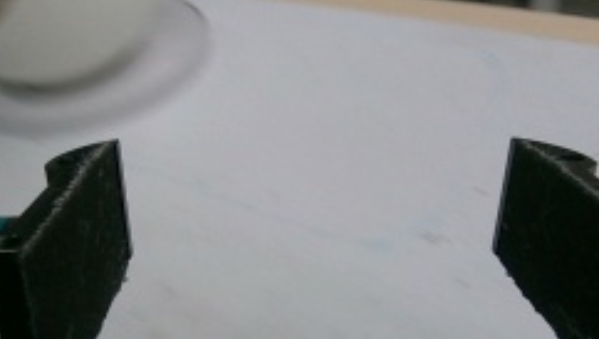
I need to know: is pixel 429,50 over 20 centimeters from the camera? Yes
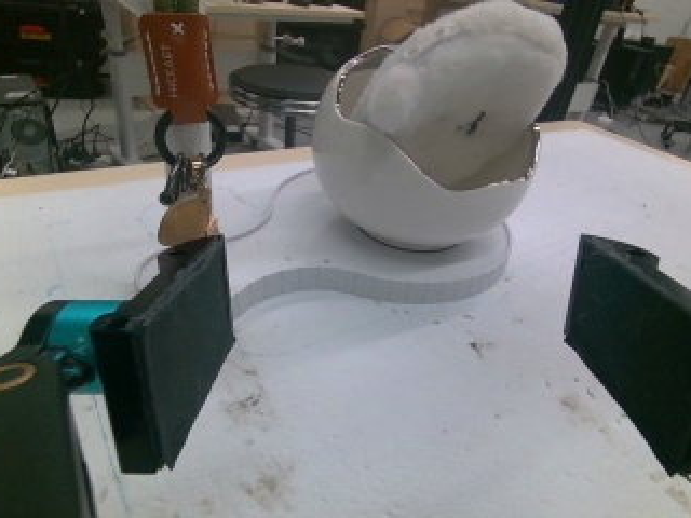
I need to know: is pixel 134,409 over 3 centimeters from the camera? Yes
